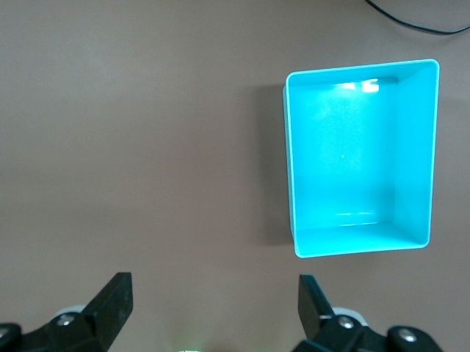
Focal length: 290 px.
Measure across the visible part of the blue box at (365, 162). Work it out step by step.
Real size ≈ 31.8 cm
Edges: (360, 66), (370, 250)
Size in the image = √((370 − 360)² + (250 − 66)²) = 184 px
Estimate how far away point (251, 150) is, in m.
0.572
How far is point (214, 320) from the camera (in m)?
0.654
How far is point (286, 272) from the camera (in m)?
0.627
